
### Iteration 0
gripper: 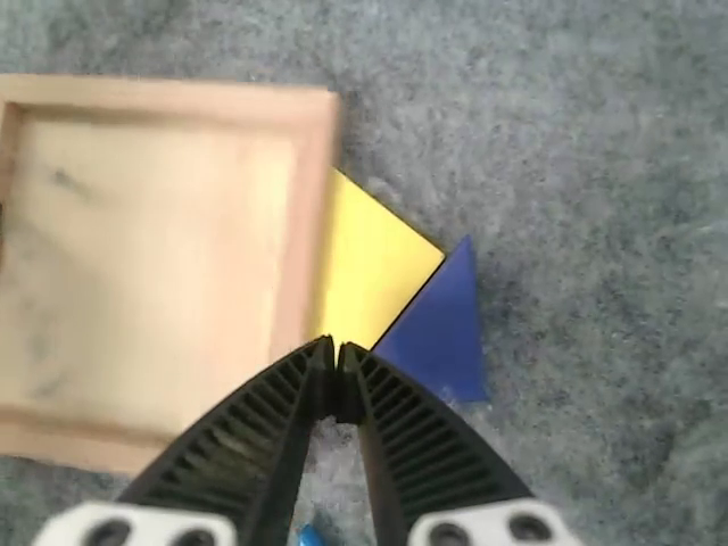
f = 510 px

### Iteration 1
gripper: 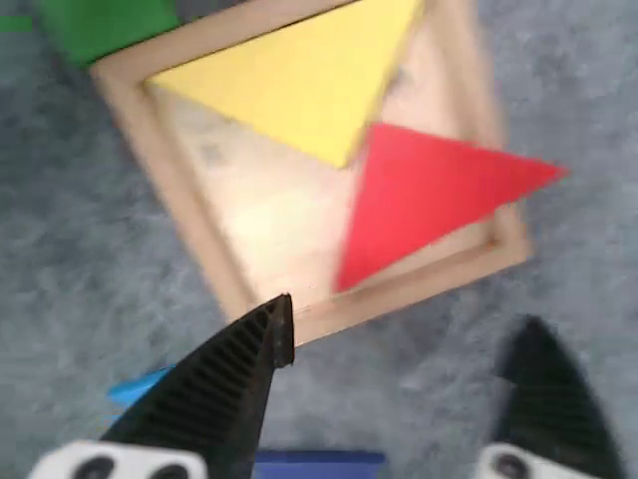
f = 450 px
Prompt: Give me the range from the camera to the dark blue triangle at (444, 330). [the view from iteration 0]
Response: Close to 0.149 metres.

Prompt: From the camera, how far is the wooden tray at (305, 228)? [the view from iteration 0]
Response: The depth is 0.162 metres.

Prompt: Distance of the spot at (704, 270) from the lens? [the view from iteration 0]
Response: The depth is 0.151 metres.

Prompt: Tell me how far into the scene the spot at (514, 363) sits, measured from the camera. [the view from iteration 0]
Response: The depth is 0.155 metres.

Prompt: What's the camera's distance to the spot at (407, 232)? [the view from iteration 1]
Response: I'd say 0.177 metres.

